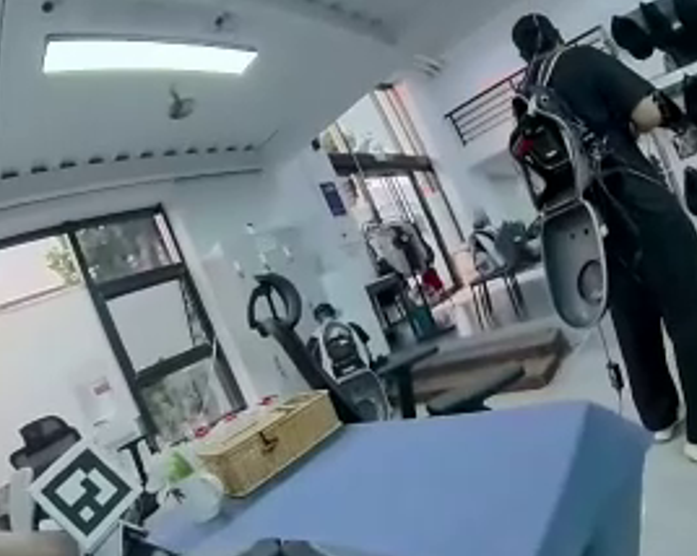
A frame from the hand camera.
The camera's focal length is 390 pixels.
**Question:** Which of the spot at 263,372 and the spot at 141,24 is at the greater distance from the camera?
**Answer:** the spot at 263,372

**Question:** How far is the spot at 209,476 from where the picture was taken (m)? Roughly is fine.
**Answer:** 0.6 metres

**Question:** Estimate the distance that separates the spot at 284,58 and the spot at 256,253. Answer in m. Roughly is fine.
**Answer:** 1.7 metres

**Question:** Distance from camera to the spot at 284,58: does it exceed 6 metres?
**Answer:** no

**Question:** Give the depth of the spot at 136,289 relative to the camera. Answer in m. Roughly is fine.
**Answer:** 3.4 metres

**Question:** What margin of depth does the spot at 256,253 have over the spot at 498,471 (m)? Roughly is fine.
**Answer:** 3.1 metres

